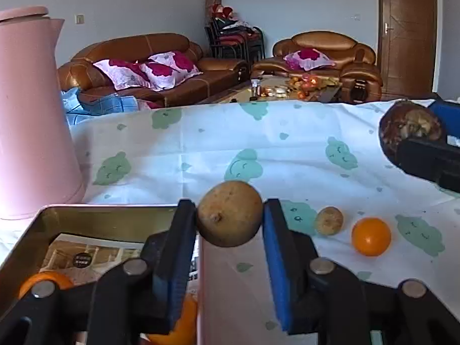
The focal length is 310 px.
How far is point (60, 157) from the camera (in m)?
0.30
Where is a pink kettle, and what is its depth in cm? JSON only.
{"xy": [21, 162], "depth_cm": 26.1}
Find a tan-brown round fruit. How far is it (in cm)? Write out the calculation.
Pixel: (230, 209)
Opposite edges: (230, 180), (230, 246)
Size in the image = 246 - 180 = 66 px
Physical size: about 2.5 cm
Depth = focal length * physical size / size in the image = 310 * 2.5 / 66 = 11.7 cm
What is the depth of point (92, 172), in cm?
38.4
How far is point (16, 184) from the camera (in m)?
0.26
